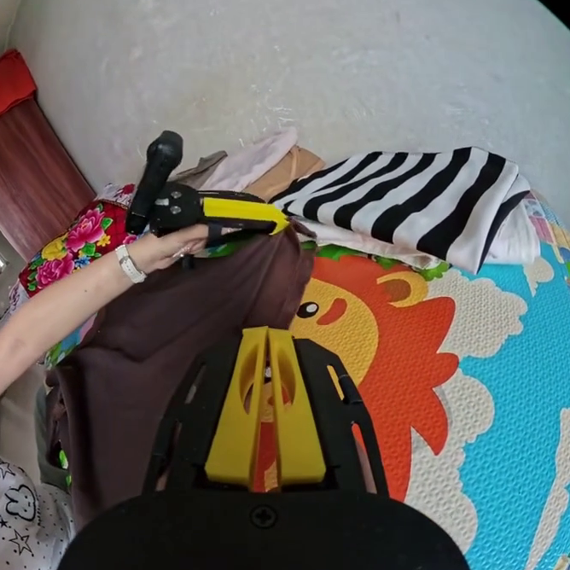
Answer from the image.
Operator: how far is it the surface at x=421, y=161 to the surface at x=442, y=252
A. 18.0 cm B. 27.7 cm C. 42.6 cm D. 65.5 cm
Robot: C
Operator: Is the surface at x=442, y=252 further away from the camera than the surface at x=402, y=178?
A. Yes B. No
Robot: B
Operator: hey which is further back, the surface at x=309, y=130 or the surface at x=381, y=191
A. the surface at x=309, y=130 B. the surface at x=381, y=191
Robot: A
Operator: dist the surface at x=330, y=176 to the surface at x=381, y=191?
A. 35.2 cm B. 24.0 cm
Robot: B
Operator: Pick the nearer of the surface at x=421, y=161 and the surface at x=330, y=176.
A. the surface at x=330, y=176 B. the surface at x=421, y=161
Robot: B
